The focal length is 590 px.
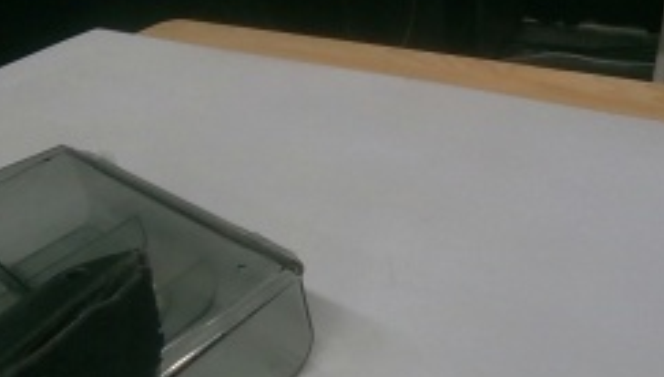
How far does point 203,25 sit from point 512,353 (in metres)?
0.58

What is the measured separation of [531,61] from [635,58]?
32.1 cm

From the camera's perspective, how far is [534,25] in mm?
2166

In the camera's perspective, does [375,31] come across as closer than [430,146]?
No

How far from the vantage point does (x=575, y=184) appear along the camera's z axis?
311 millimetres

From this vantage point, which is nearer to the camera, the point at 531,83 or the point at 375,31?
the point at 531,83

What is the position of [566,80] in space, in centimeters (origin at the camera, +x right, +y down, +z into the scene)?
(18.5, -8.4, 45.9)

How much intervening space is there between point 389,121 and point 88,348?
0.34 m

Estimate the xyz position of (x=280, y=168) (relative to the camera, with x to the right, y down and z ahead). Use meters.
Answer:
(-0.031, -0.012, 0.371)

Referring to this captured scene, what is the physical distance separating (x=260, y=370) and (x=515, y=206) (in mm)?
161

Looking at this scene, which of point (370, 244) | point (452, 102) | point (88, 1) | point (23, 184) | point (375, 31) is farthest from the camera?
point (375, 31)

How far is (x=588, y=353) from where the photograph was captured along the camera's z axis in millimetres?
218

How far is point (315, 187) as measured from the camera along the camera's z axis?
0.35 m

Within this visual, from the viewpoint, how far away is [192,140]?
16.52 inches

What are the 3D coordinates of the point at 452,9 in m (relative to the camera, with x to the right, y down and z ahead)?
(0.339, -0.496, 1.677)

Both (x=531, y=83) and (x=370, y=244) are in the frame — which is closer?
(x=370, y=244)

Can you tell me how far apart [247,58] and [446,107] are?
0.21m

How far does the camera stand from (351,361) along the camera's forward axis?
0.767 feet

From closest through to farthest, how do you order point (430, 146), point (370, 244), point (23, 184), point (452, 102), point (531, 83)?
point (370, 244), point (23, 184), point (430, 146), point (452, 102), point (531, 83)

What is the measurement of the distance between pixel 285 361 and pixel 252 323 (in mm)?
28

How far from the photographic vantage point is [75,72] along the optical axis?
0.56 m

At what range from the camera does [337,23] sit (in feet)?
5.28

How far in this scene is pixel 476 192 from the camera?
31.8cm
